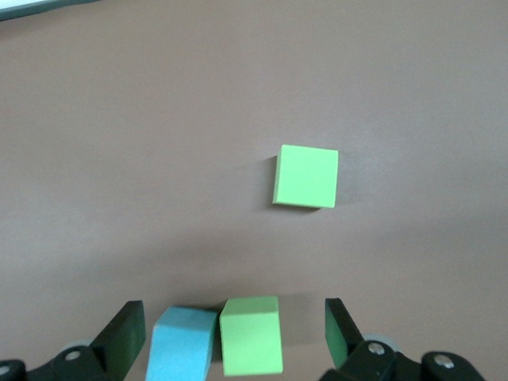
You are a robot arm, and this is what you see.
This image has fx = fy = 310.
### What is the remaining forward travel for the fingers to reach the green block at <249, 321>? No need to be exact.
approximately 14 cm

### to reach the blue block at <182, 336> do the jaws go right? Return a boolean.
false

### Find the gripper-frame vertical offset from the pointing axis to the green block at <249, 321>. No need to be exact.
down by 9 cm

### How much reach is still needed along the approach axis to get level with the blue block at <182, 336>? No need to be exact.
approximately 14 cm

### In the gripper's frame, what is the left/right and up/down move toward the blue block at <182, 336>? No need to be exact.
left by 6 cm, then down by 11 cm

